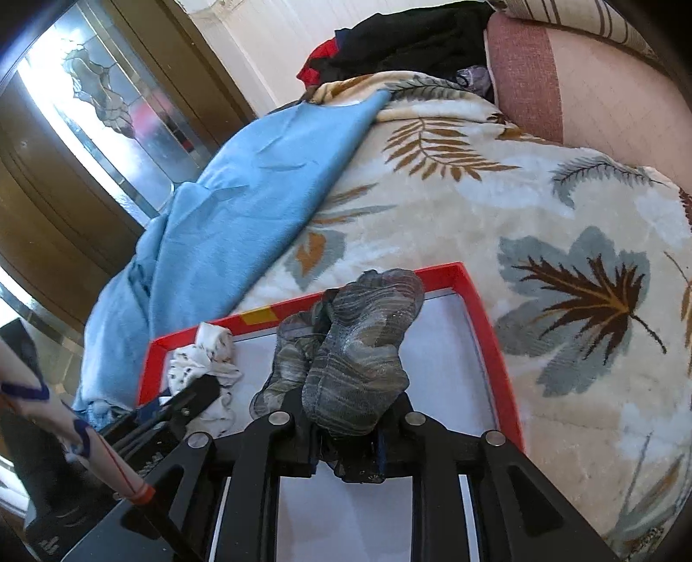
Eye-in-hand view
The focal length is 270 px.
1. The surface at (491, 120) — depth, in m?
0.260
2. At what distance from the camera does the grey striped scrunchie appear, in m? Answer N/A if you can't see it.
0.091
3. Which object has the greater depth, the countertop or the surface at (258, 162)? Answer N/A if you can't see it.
N/A
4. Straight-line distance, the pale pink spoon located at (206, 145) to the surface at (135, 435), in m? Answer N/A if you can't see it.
N/A
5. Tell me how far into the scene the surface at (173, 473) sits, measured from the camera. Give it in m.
0.050
